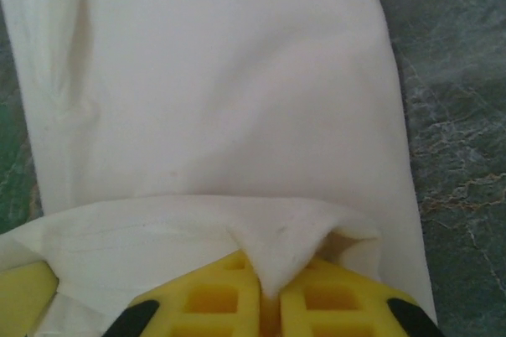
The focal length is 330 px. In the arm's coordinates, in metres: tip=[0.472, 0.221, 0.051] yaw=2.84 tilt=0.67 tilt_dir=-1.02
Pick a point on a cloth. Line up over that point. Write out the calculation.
Cloth: at (187, 68)
Going straight down, the gripper lands at: (309, 238)
Offset right in the picture ≈ -0.053 m
Offset up in the picture ≈ 0.063 m
Picture right, in the arm's axes = (cos(yaw), sin(yaw)) = (cos(2.84), sin(2.84)) = (-0.955, 0.297)
Picture up, in the arm's axes = (-sin(yaw), cos(yaw)) = (-0.297, -0.955)
Move = offset right × picture right + offset up × picture up = -0.053 × (-0.955, 0.297) + 0.063 × (-0.297, -0.955) = (0.032, -0.076) m
Goal = tip + move = (0.472, 0.221) + (0.032, -0.076) = (0.504, 0.145) m
Length of the move = √(0.032² + (-0.076)²) = 0.082 m
Lined up already (within 0.02 m)? 0.082 ≥ 0.02, so no
